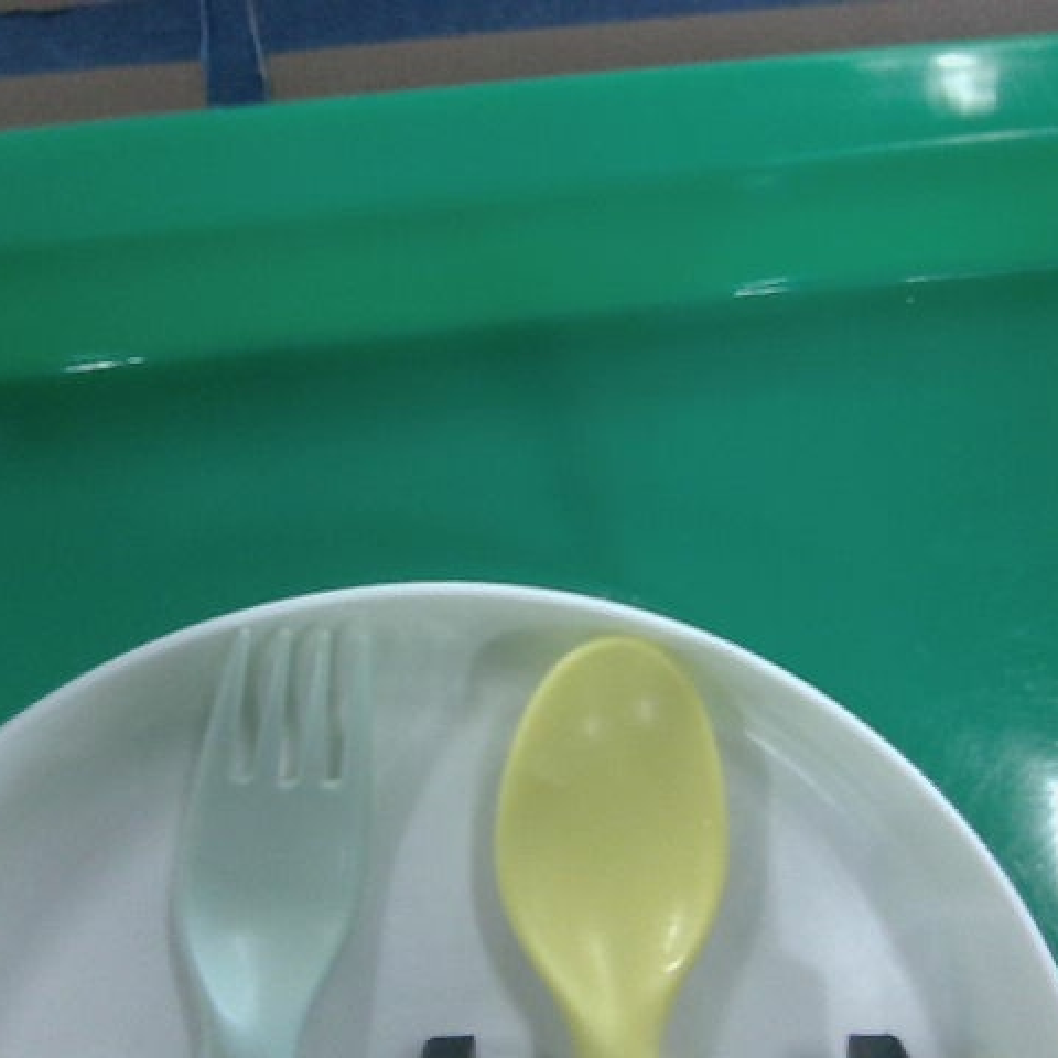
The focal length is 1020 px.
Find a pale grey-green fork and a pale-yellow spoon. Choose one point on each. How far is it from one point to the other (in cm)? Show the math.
Pale grey-green fork: at (276, 862), depth ≈ 15.4 cm
Pale-yellow spoon: at (611, 827), depth ≈ 15.2 cm
Offset across the image ≈ 5.1 cm
Depth offset = 15.4 − 15.2 = 0.2 cm
Straight-line distance = √(offset across the image² + depth offset²) = √(5.1² + 0.2²) = 5.1 cm
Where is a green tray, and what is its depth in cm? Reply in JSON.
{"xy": [765, 441], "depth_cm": 16.2}
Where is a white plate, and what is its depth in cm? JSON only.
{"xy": [84, 884], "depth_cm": 15.5}
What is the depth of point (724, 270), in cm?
15.8
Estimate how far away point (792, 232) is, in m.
0.154
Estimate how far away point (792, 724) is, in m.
0.155
